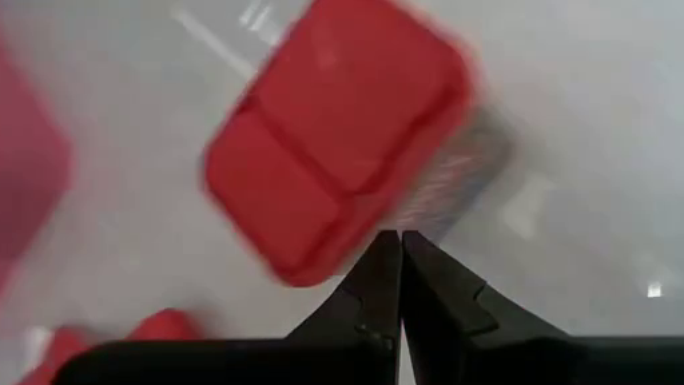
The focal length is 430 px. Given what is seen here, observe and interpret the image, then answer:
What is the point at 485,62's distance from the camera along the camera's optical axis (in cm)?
15.9

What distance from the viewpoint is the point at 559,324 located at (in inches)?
5.62

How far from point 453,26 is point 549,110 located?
5.0 cm

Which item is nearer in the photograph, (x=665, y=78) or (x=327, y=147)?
(x=327, y=147)

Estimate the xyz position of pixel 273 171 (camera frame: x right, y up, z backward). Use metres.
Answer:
(-0.015, 0.005, -0.097)

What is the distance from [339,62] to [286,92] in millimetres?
14

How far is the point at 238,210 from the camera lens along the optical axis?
0.102 m

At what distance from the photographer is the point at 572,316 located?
141mm

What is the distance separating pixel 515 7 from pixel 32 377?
0.945ft

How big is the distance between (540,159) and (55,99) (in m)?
0.298

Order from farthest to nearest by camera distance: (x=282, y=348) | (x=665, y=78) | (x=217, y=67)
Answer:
1. (x=217, y=67)
2. (x=665, y=78)
3. (x=282, y=348)

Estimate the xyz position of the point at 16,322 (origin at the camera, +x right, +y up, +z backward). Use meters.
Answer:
(-0.206, -0.083, -0.286)

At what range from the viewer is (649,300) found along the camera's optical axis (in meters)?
0.131

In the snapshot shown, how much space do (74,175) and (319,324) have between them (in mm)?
266

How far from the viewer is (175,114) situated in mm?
235

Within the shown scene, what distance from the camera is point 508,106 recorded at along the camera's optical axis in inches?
6.08

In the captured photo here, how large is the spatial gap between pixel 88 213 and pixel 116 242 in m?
0.031

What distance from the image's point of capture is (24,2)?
0.317 metres

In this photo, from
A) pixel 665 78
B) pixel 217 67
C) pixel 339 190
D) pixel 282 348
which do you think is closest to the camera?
pixel 282 348

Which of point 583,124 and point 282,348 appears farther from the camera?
point 583,124

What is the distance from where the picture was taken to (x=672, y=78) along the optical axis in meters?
0.131

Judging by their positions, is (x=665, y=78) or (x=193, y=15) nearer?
(x=665, y=78)

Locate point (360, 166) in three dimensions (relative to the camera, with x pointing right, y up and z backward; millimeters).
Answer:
(4, 5, -86)
